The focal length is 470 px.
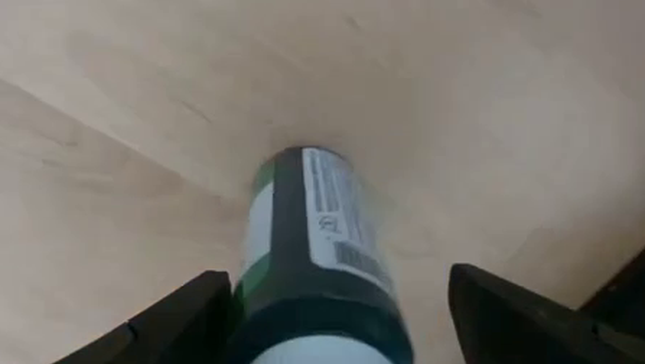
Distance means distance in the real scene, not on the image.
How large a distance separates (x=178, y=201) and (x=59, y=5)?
6.7 centimetres

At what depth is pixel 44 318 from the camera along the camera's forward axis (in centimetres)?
16.9

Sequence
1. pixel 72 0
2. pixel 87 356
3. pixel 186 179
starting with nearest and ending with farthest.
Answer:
pixel 87 356
pixel 72 0
pixel 186 179

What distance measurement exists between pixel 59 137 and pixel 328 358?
0.391ft

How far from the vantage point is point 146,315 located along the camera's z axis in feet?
0.242

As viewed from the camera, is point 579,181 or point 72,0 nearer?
point 72,0

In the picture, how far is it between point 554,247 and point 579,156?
35mm

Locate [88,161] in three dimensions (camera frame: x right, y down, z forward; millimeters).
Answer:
(-76, -7, 147)

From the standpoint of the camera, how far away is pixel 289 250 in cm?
9.3

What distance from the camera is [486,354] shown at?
8.9 centimetres

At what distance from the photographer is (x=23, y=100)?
13.9 cm

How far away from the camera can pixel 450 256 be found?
17.2 centimetres

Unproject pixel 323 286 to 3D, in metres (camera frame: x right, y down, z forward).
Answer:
(0.000, 0.018, 0.081)

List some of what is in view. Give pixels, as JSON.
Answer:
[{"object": "food coloring bottle", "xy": [318, 230]}]

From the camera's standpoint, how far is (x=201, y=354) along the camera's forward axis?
7.6cm

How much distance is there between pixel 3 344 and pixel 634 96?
0.798 ft

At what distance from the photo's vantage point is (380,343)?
0.079 metres
